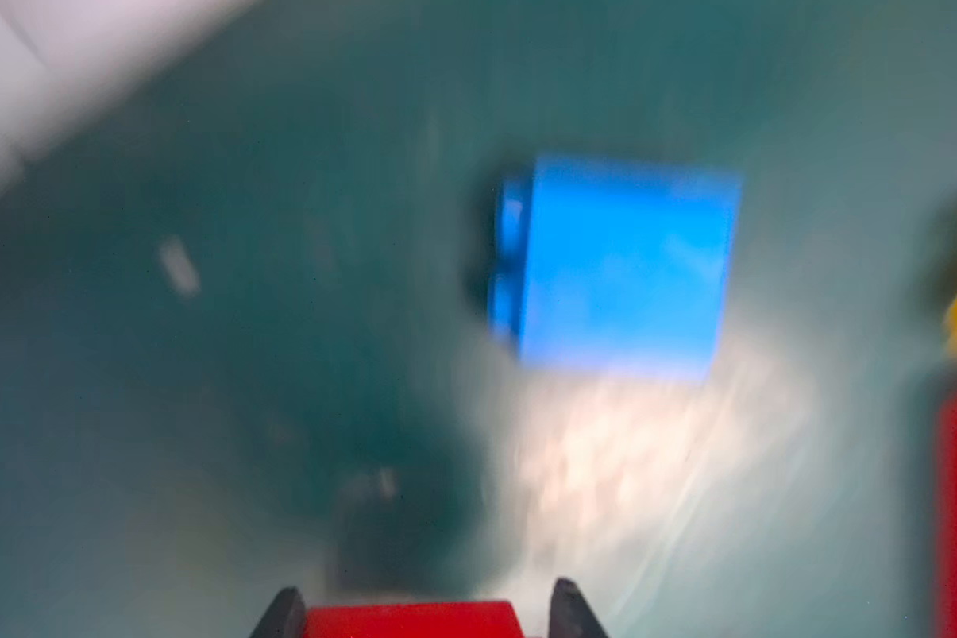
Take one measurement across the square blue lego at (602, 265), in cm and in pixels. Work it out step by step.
Actual size ≈ 4.5 cm
Edges: (498, 255), (726, 277)
Size in pixels = sqrt((726 - 498)^2 + (277 - 255)^2) = 229 px
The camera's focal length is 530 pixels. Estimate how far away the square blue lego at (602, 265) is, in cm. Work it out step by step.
Depth = focal length * actual size / size in pixels = 530 * 4.5 / 229 = 10.4 cm
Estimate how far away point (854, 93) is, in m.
0.121
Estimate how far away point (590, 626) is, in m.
0.080
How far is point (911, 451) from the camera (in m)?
0.130
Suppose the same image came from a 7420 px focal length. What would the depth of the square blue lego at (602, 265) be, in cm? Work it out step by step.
Depth = focal length * actual size / size in pixels = 7420 * 4.5 / 229 = 145.8 cm
